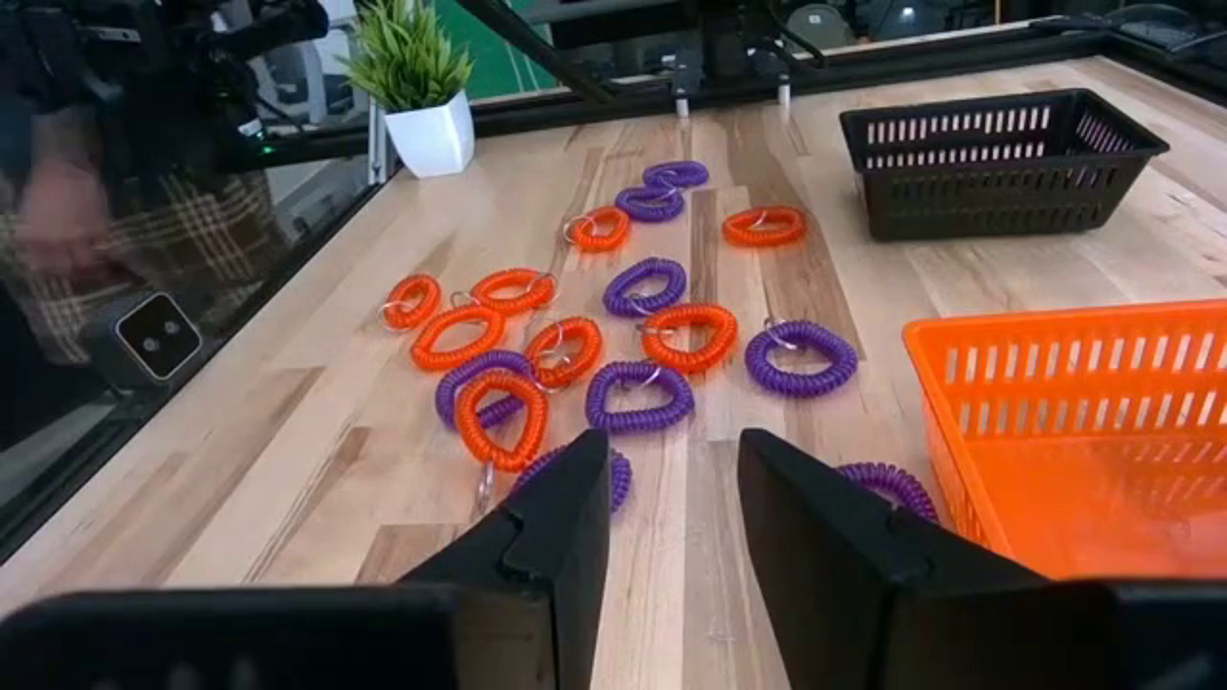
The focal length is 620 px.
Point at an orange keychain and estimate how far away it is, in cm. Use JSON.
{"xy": [687, 315], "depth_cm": 35.0}
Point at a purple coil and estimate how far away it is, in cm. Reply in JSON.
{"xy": [802, 334], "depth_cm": 32.3}
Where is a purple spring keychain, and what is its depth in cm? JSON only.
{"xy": [633, 305], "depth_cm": 37.2}
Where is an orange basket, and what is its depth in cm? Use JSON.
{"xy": [1076, 430], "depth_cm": 24.5}
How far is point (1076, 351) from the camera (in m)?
0.231
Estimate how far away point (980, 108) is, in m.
0.418
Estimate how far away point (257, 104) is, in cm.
76.5
